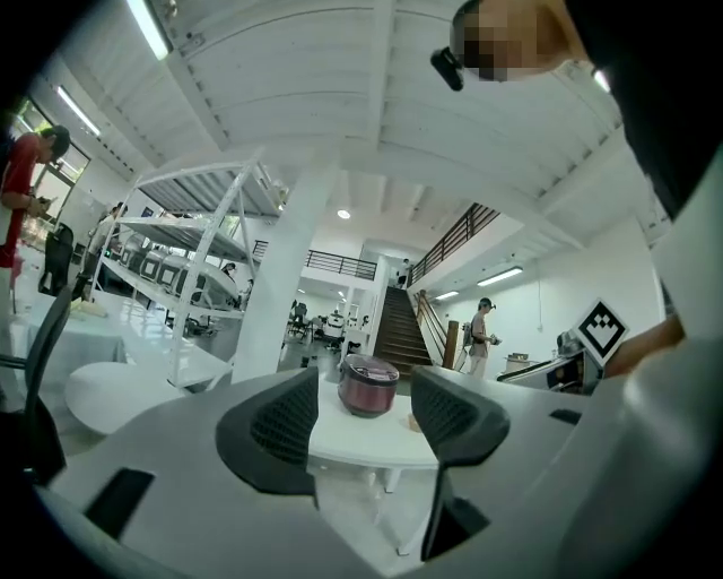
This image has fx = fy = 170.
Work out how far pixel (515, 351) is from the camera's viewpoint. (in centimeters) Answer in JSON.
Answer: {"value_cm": 248.7}
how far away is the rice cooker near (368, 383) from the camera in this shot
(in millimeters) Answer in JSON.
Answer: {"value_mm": 600}
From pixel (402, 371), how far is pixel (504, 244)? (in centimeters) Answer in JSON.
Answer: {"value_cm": 276.6}
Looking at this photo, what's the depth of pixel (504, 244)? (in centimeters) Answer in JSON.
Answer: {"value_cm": 208.4}
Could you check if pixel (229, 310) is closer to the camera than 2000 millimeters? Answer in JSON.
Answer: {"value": true}
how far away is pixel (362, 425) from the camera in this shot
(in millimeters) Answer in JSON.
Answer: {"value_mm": 561}
